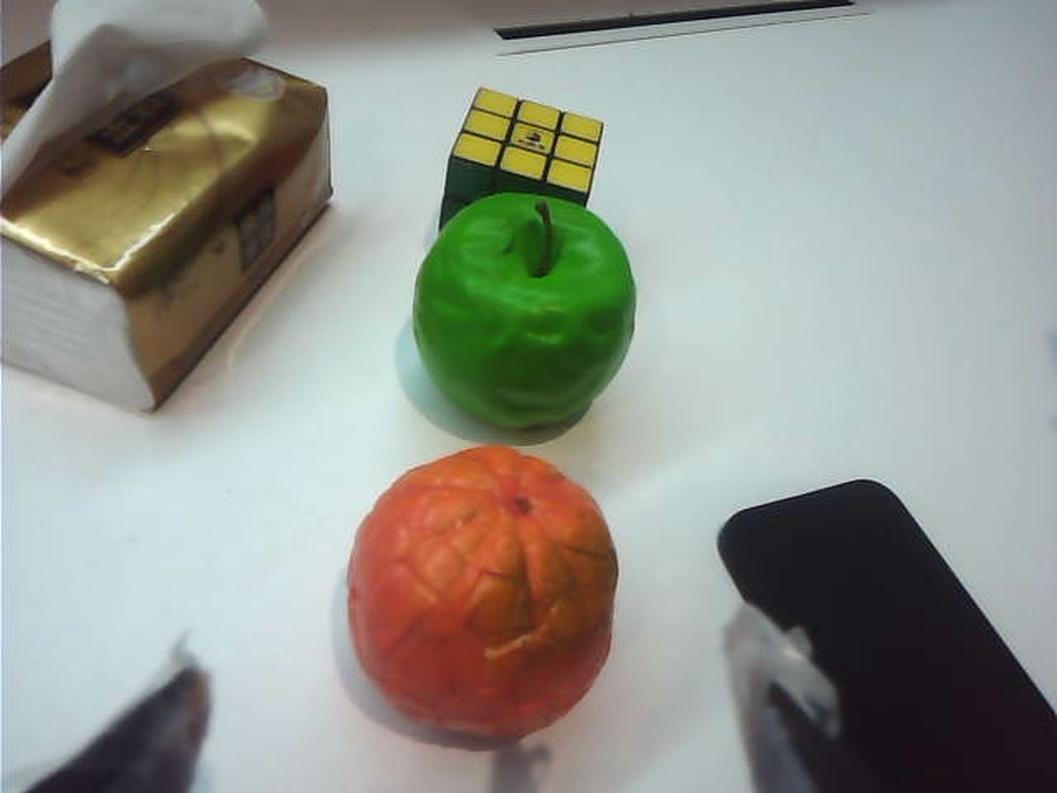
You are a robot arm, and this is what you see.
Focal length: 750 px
<question>Give your best guess for how wide the wrinkly orange-red orange at <483, 569> is. Answer in inches. Digits only.</question>
<answer>2.5</answer>
<question>Which is closer to the camera if you compare the wrinkly orange-red orange at <483, 569> and the gold tissue pack at <144, 235>?</question>
<answer>wrinkly orange-red orange</answer>
